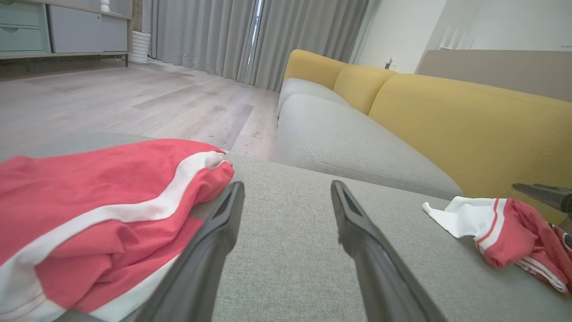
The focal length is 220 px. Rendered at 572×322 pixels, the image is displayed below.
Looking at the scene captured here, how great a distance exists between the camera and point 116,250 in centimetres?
13.4

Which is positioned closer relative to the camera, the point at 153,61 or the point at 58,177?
the point at 58,177

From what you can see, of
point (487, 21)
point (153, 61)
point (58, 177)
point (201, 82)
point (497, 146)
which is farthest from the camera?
point (153, 61)

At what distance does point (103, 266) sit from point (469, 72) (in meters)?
1.67

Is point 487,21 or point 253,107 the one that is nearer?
point 487,21

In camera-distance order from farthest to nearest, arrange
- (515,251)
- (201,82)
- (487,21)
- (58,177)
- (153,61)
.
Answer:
1. (153,61)
2. (201,82)
3. (487,21)
4. (515,251)
5. (58,177)

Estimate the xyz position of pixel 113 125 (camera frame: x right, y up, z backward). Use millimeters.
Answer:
(-910, 238, -1126)

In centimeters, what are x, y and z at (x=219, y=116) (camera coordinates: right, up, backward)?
(-51.5, 41.8, -169.0)

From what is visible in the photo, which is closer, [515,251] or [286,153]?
[515,251]

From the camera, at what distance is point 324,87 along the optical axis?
2312 millimetres

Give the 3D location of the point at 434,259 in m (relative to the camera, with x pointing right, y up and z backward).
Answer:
(0.177, -0.107, -0.257)

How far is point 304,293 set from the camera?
18.1 cm

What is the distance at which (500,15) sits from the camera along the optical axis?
1301mm

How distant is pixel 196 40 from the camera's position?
3.12 m

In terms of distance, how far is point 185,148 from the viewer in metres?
0.26

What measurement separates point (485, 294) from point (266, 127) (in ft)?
5.40

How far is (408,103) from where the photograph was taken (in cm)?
116.6

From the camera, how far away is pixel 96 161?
0.22 metres

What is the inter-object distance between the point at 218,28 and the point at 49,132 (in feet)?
9.29

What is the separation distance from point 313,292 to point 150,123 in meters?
1.41

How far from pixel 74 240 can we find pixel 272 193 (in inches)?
8.06

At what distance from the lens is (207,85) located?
2.53 m

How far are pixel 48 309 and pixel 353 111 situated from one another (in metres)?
1.40
